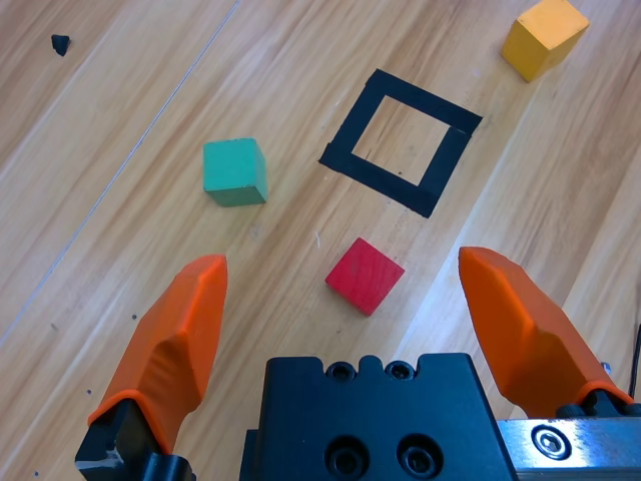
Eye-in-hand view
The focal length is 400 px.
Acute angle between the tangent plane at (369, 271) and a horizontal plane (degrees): 1
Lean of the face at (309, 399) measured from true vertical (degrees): 43
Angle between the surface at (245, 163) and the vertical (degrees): 89
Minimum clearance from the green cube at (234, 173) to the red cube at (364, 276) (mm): 83
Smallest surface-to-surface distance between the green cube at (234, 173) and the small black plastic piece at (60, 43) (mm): 212
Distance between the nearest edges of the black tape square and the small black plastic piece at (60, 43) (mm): 282
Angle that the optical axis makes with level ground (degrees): 76
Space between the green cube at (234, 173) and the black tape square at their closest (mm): 45
